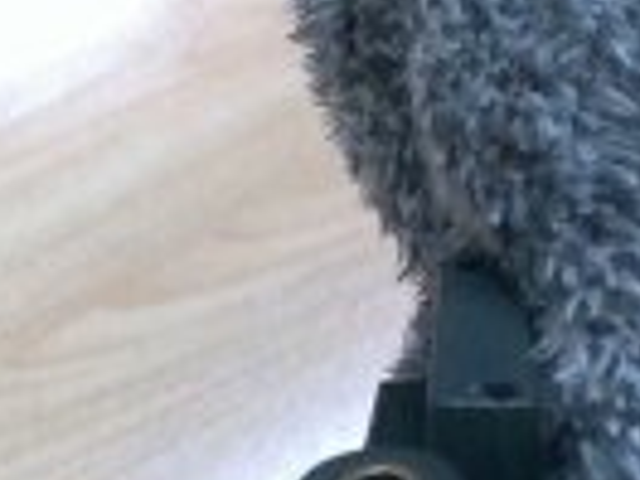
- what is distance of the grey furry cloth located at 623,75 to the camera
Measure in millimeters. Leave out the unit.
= 98
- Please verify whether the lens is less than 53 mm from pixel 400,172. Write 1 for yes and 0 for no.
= 0
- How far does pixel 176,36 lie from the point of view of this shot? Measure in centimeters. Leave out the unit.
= 29.7
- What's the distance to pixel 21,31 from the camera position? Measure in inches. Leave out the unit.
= 11.8
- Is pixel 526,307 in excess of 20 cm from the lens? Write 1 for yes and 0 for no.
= 0
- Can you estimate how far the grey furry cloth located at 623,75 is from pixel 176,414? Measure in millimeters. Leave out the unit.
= 160
